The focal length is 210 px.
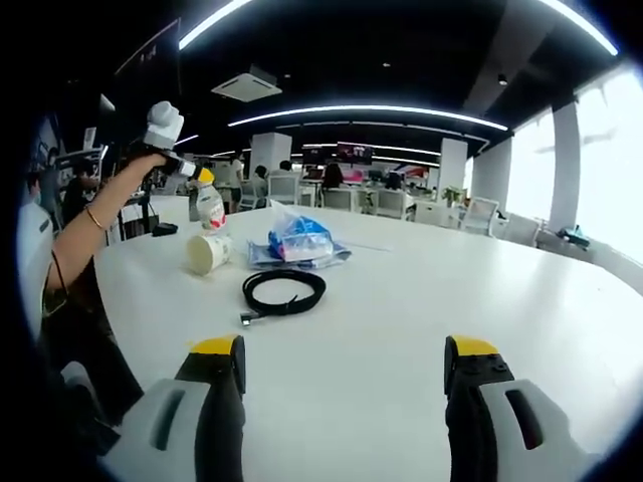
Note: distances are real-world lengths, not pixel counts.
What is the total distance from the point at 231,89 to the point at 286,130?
9.018 feet

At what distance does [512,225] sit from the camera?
1727 mm

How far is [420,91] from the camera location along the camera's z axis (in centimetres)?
304.6

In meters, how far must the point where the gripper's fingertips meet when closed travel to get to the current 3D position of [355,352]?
0.106

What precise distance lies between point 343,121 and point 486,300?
6.129 meters

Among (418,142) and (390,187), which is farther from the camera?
(418,142)

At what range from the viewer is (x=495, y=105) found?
2.541 metres

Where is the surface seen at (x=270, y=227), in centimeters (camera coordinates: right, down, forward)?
(-23.7, -6.1, 72.6)

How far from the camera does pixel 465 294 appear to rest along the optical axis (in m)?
0.348

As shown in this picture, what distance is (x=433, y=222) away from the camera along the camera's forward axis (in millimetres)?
3042

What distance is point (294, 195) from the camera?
11.024 ft

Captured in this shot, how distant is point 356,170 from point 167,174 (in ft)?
12.103

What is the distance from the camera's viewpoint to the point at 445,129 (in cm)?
462.5

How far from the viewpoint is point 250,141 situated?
5.528 metres

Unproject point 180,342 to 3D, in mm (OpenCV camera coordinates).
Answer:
(-182, 114, 175)

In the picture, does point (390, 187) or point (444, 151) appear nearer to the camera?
point (390, 187)

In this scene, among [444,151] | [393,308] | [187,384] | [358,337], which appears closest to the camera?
[187,384]

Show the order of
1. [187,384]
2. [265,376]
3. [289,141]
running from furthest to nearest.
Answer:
[289,141]
[265,376]
[187,384]

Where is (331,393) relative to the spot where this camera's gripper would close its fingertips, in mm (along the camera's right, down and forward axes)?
(-17, 79, 30)

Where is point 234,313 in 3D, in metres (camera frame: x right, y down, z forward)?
(-0.139, 0.094, 0.252)

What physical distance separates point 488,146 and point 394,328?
647.5 cm

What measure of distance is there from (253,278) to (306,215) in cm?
70.6

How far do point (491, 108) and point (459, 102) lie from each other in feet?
2.318

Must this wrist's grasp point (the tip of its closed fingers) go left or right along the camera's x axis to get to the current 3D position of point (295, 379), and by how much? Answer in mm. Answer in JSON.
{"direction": "left", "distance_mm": 51}

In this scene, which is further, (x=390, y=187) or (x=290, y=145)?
(x=290, y=145)

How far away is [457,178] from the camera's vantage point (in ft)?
17.026

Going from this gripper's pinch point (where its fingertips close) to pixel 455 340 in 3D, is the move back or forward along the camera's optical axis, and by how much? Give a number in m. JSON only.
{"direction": "back", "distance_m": 0.036}
